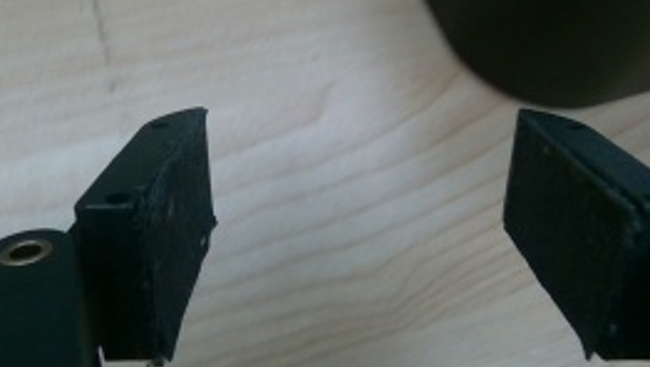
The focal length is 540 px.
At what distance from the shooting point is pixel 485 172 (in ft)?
0.584

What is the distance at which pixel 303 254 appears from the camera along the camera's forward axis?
0.161m

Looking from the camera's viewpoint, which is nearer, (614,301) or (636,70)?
(614,301)

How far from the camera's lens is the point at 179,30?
0.620 ft

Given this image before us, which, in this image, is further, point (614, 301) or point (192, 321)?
point (192, 321)

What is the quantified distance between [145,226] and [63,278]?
0.013 metres

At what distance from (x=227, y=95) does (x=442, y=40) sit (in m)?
0.082

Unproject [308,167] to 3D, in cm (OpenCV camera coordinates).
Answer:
(-0.5, -0.5, 17.3)

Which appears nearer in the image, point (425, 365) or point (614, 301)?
point (614, 301)

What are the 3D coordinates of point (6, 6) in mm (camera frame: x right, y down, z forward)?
(-112, -63, 186)

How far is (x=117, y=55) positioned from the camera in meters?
0.182

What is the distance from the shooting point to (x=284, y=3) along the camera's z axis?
198 millimetres

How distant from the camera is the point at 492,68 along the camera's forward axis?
7.30 inches

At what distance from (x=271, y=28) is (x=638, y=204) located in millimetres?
146

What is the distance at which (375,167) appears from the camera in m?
0.175

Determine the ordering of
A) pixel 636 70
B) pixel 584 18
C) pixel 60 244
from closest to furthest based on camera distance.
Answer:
pixel 60 244 < pixel 584 18 < pixel 636 70

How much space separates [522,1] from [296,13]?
0.262 ft

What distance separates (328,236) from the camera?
16.4 cm

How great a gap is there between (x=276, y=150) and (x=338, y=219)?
0.100ft

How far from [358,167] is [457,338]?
0.196ft

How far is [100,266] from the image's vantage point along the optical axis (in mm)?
78

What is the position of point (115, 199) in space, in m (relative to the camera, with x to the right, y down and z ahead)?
(-0.030, 0.002, 0.077)

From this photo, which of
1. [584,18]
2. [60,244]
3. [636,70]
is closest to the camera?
[60,244]
